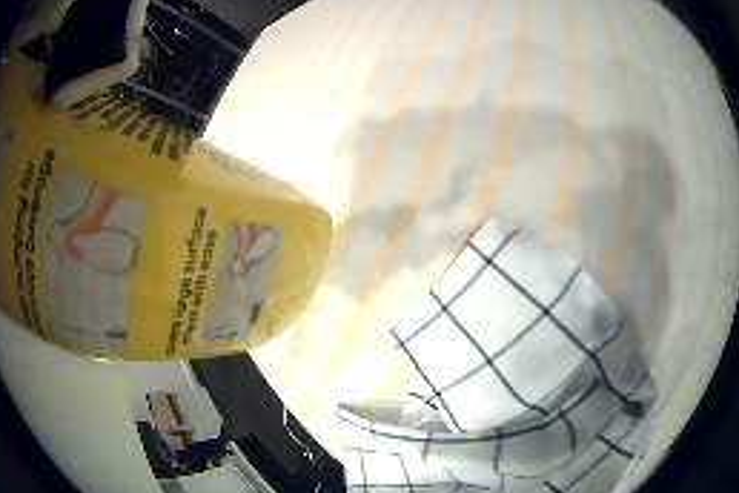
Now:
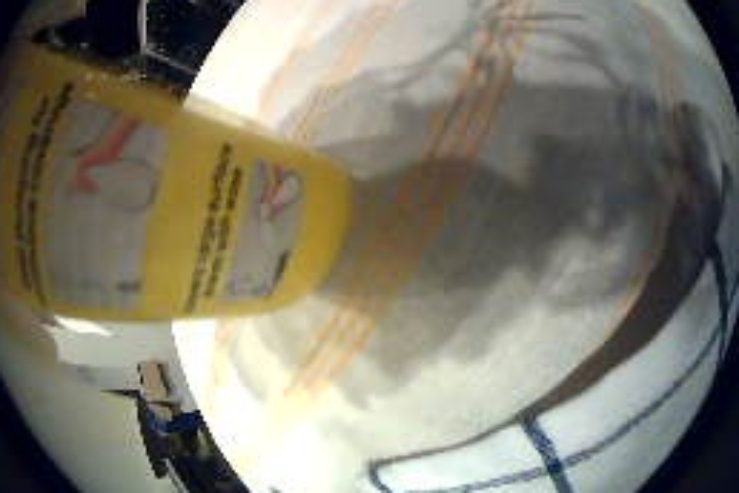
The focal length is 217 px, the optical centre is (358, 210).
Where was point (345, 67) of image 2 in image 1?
[369, 184]
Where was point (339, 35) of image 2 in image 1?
[362, 161]
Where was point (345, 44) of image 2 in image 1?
[366, 169]
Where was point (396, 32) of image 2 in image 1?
[389, 170]
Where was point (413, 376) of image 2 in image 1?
[402, 288]
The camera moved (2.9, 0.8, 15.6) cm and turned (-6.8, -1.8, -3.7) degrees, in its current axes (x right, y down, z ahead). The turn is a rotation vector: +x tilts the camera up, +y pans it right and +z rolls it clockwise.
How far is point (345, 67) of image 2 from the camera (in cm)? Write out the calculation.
Same point in image 1: (369, 184)
Lens distortion: too large to triangulate
Estimated depth ~ 9.1 cm
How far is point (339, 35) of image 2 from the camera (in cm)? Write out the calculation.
Same point in image 1: (362, 161)
Lens distortion: too large to triangulate
Estimated depth ~ 10.3 cm
